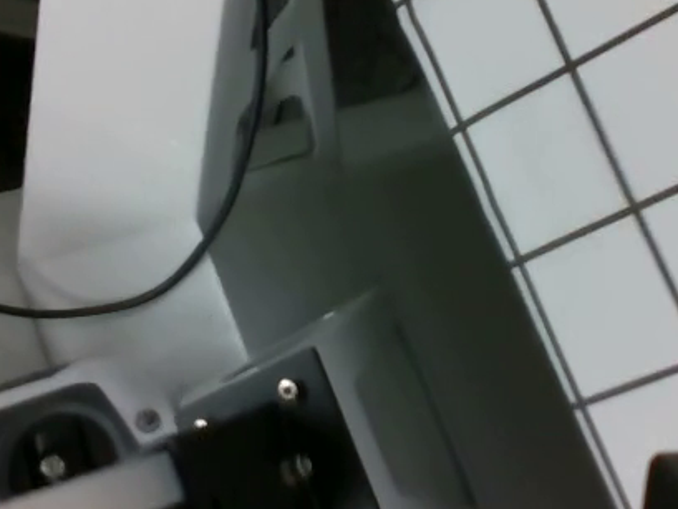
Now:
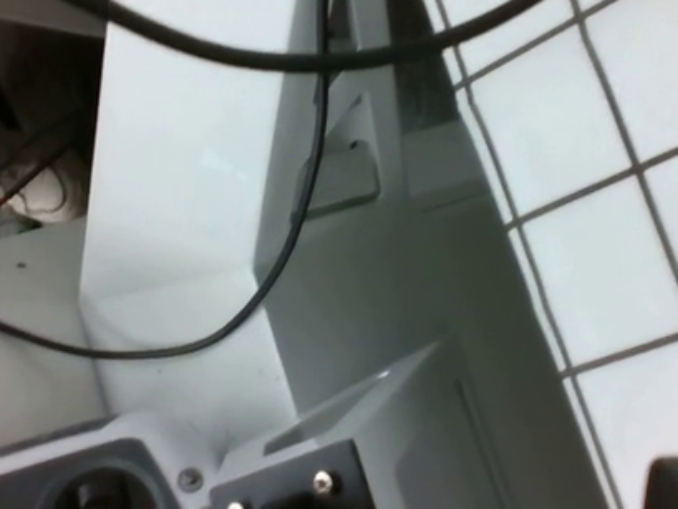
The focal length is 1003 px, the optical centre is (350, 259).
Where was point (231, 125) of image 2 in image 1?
[171, 72]
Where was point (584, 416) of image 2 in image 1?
[531, 302]
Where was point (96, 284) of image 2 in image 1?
[36, 246]
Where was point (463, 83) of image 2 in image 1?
[403, 1]
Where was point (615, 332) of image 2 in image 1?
[557, 220]
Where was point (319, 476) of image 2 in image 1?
[283, 384]
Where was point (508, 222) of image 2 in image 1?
[452, 127]
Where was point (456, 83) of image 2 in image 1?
[397, 1]
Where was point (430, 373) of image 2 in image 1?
[371, 314]
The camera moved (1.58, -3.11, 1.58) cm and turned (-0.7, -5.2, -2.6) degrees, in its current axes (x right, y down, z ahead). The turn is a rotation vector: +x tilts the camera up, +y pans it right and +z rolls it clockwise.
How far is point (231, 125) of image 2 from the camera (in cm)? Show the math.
Match in image 1: (171, 72)
Lens distortion: small
Corrected for the turn = (171, 72) rotated by (0.7, 5.2, 2.6) degrees = (272, 56)
Parallax in y = 56 - 125 = -69 px
Pixels from centre = 56 - 259 = -203 px
Depth = (focal length * move down - pixels from centre * move ahead) / parallax = (1003 * (-3.11) - (-203) * 1.58) / (-69) = (-3119.33 - (-320.74)) / (-69) = -2798.59 / (-69) = 40.6 cm
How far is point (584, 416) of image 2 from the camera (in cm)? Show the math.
Match in image 1: (531, 302)
Lens distortion: small
Corrected for the turn = (531, 302) rotated by (0.7, 5.2, 2.6) degrees = (625, 301)
Parallax in y = 301 - 416 = -115 px
Pixels from centre = 301 - 259 = 42 px
Depth = (focal length * move down - pixels from centre * move ahead) / parallax = (1003 * (-3.11) - 42 * 1.58) / (-115) = (-3119.33 - 66.36) / (-115) = -3185.69 / (-115) = 27.7 cm
